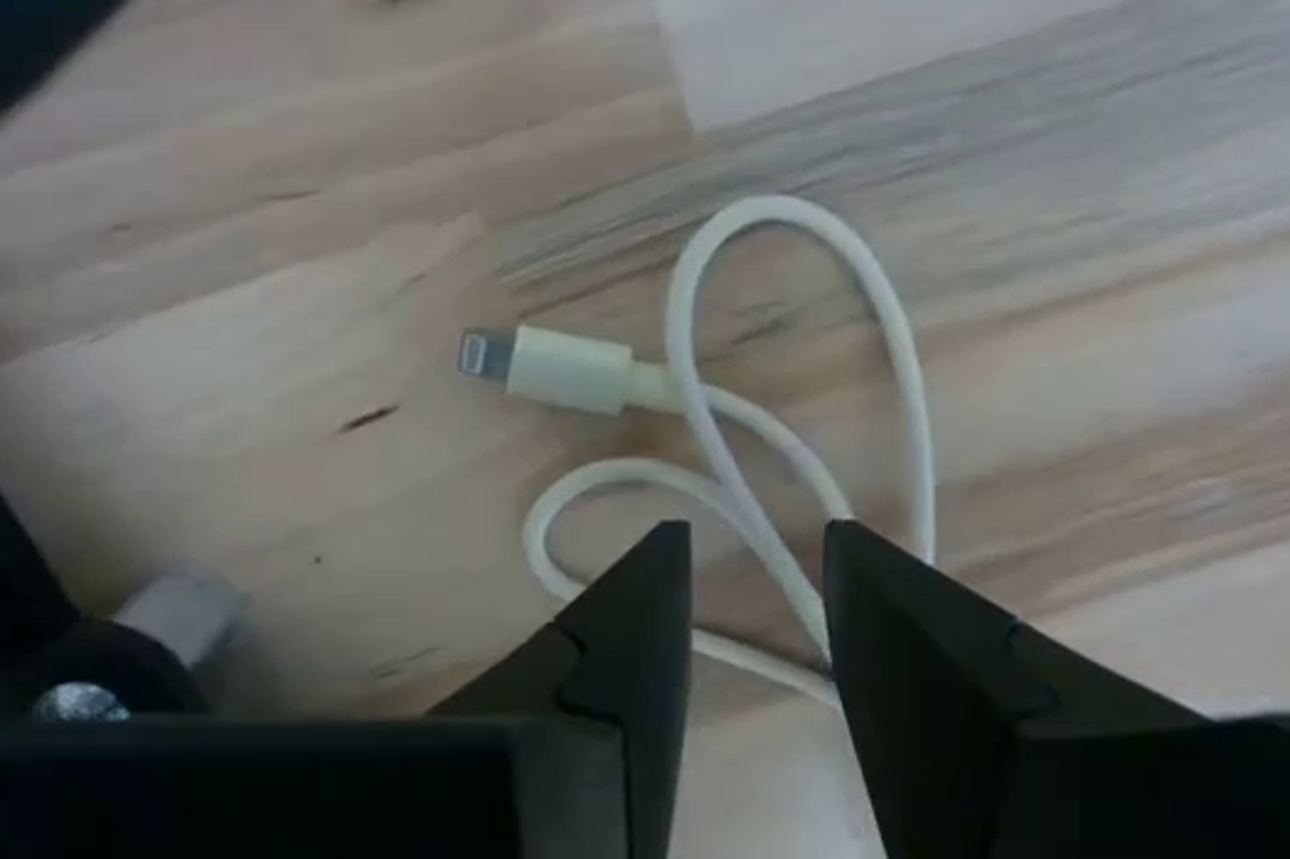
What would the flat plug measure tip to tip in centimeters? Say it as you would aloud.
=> three centimetres
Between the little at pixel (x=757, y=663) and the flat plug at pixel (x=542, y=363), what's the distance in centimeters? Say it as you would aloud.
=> six centimetres
